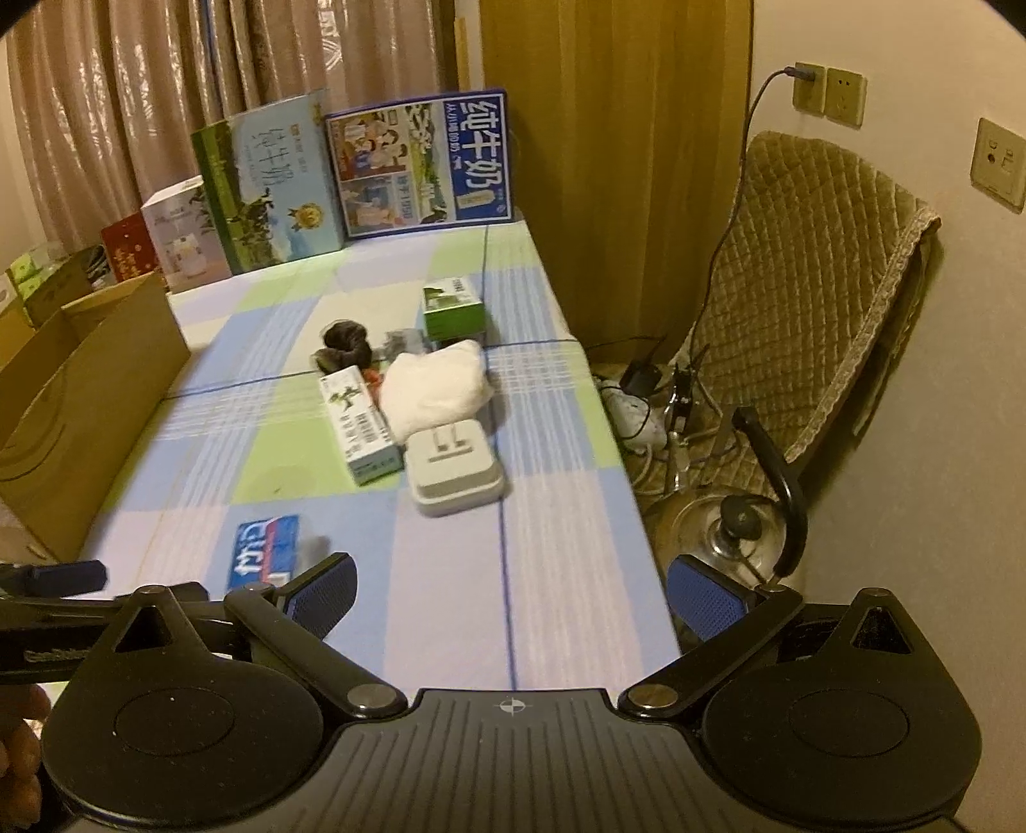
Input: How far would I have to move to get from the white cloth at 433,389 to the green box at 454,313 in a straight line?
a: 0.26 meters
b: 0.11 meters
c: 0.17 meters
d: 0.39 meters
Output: b
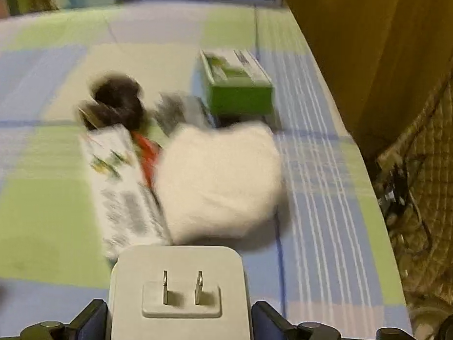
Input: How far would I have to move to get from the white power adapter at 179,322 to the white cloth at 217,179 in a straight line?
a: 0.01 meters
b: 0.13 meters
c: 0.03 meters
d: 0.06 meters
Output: b
